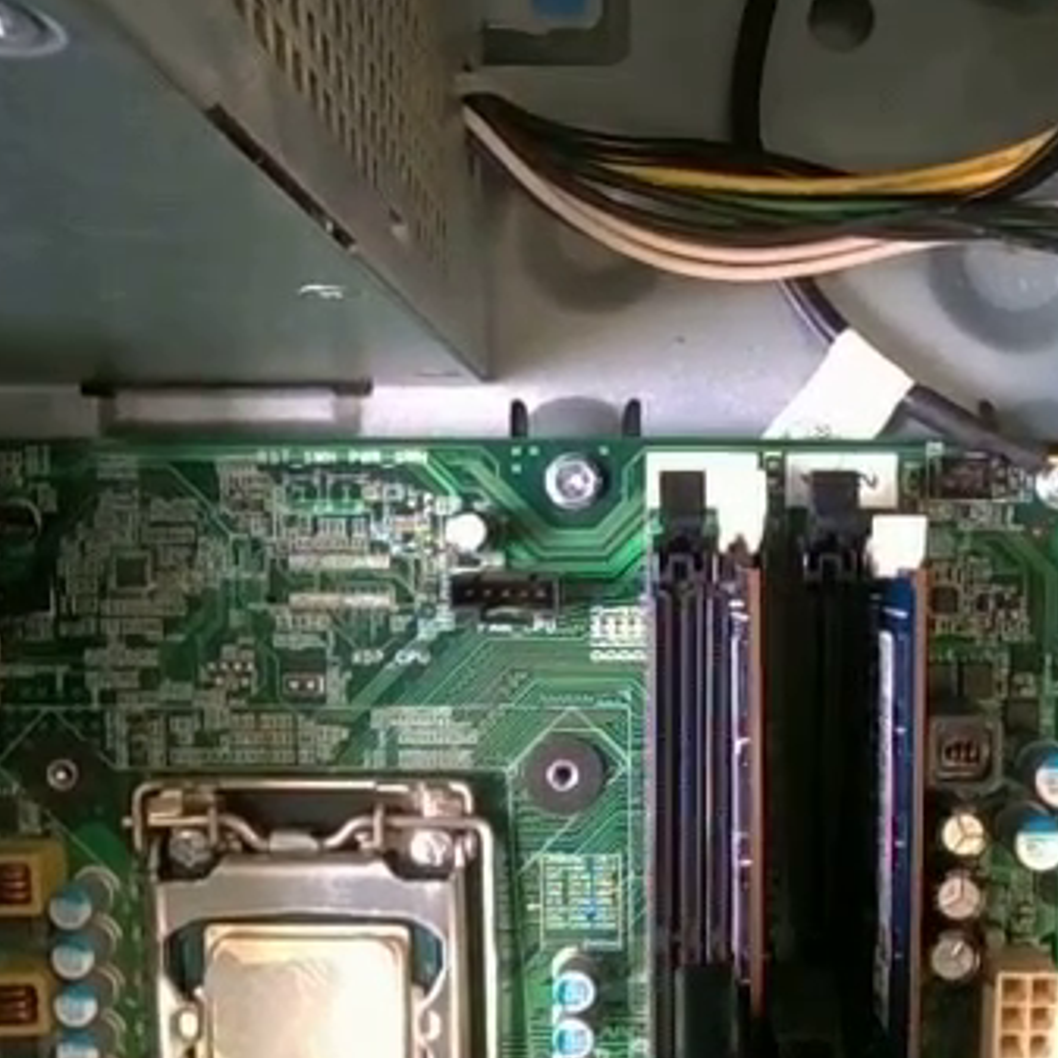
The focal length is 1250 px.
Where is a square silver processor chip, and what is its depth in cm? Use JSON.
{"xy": [309, 1040], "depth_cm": 18.4}
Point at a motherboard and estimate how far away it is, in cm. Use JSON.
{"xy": [145, 817], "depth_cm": 18.1}
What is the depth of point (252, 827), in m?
0.18
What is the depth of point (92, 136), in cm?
6.9
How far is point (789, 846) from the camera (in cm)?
15.4
